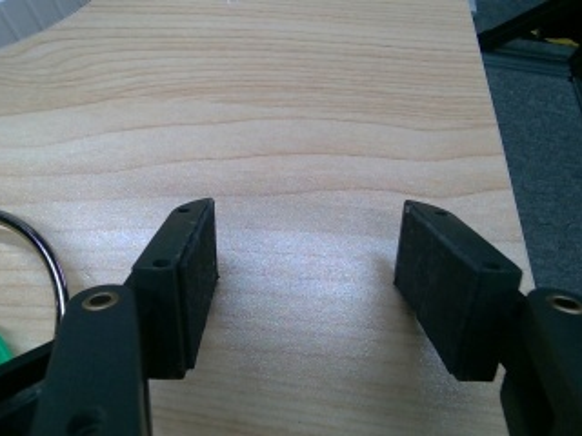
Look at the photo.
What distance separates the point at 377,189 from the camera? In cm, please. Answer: 12.4
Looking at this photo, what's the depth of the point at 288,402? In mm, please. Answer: 93
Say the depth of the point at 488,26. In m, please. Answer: 1.191
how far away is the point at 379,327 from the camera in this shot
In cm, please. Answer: 10.3
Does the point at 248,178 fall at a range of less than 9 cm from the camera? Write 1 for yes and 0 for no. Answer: 0
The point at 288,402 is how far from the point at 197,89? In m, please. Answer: 0.108
